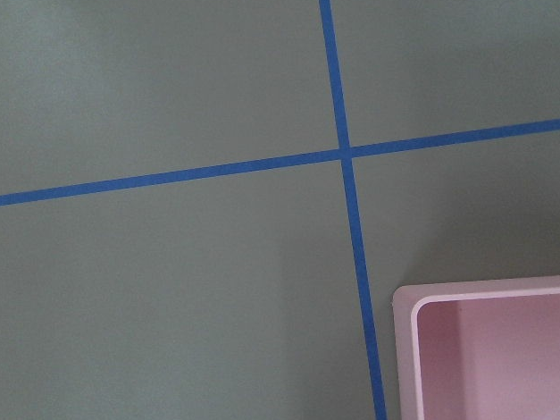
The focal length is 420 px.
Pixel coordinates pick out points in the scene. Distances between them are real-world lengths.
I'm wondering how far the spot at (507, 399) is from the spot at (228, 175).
Roughly 322mm.
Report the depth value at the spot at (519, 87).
Roughly 377mm.
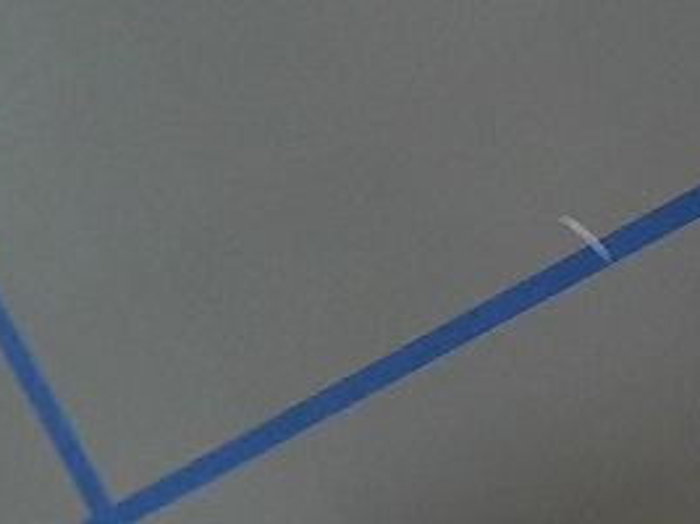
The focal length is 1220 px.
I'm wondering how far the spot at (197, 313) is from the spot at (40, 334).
Roughly 65mm.
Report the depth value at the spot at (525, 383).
Roughly 439mm.
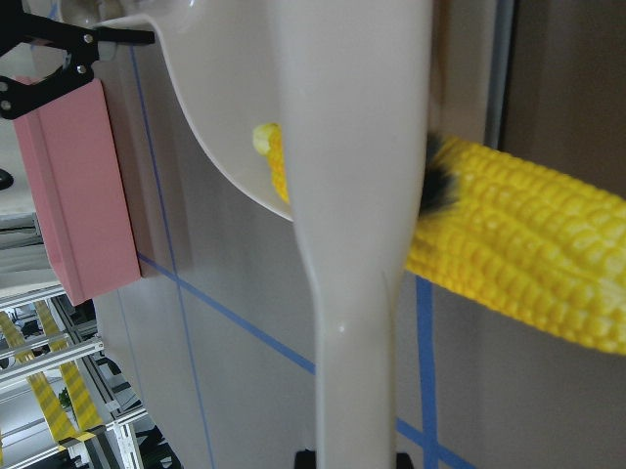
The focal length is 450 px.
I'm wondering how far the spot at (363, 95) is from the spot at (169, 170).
Roughly 419mm.
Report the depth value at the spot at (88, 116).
Roughly 620mm.
